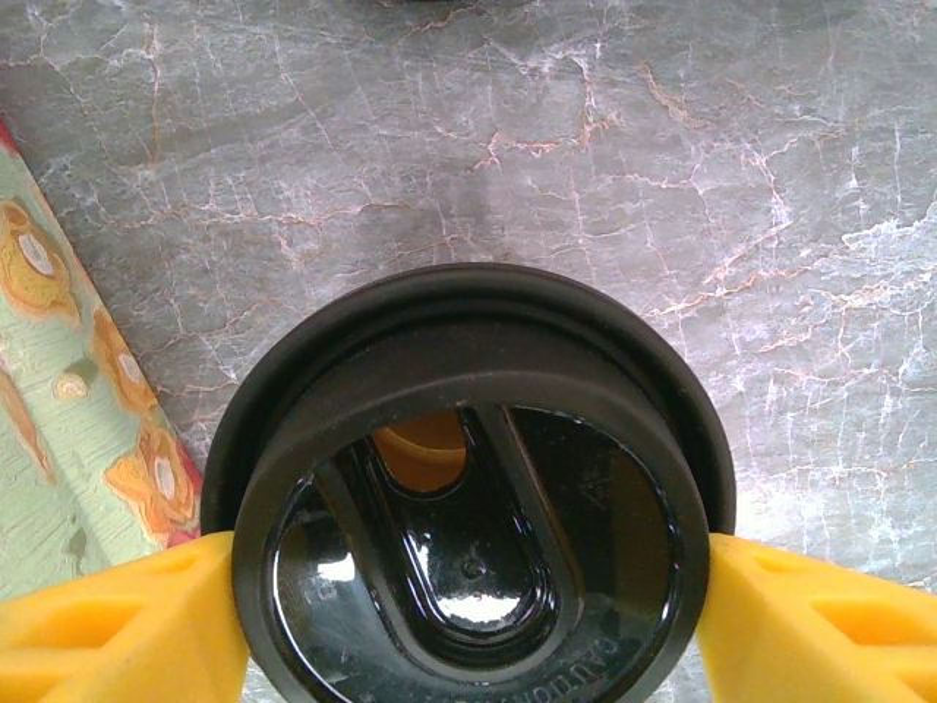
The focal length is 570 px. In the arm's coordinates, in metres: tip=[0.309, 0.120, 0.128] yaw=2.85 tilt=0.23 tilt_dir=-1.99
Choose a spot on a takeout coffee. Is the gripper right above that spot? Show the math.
Takeout coffee: at (469, 469)
Where the gripper would land: (476, 562)
Gap right in the image ≈ -0.001 m
Gap up in the image ≈ 0.017 m
Image right, in the arm's axes = (cos(yaw), sin(yaw)) = (cos(2.85), sin(2.85)) = (-0.958, 0.287)
Image up, in the arm's axes = (-sin(yaw), cos(yaw)) = (-0.287, -0.958)
Move = gap right × image right + gap up × image up = -0.001 × (-0.958, 0.287) + 0.017 × (-0.287, -0.958) = (-0.004, -0.017) m
Target = tip + move = (0.309, 0.120) + (-0.004, -0.017) = (0.305, 0.103) m
Length of the move = √((-0.004)² + (-0.017)²) = 0.017 m
Lined up (within 0.02 m)? 0.017 < 0.02, so yes
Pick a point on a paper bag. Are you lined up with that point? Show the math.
Paper bag: at (59, 396)
Where the gripper would land: (476, 562)
Gap right in the image ≈ -0.111 m
Gap up in the image ≈ 0.008 m
Image right, in the arm's axes = (cos(yaw), sin(yaw)) = (cos(2.85), sin(2.85)) = (-0.958, 0.287)
Image up, in the arm's axes = (-sin(yaw), cos(yaw)) = (-0.287, -0.958)
Move = gap right × image right + gap up × image up = -0.111 × (-0.958, 0.287) + 0.008 × (-0.287, -0.958) = (0.104, -0.040) m
Target = tip + move = (0.309, 0.120) + (0.104, -0.040) = (0.413, 0.080) m
Length of the move = √(0.104² + (-0.040)²) = 0.111 m
Lined up (within 0.02 m)? 0.111 ≥ 0.02, so no
